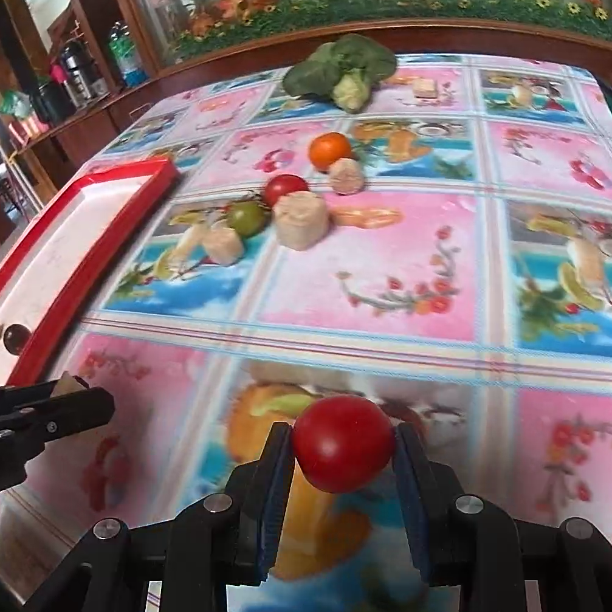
### Cropping in from just one edge, from which edge, bottom or top, would the red tomato near (343,439) survive longer than the small orange near (326,147)?
top

### Someone says the red tomato near (343,439) is nearer to the camera than the small orange near (326,147). Are they right?
yes

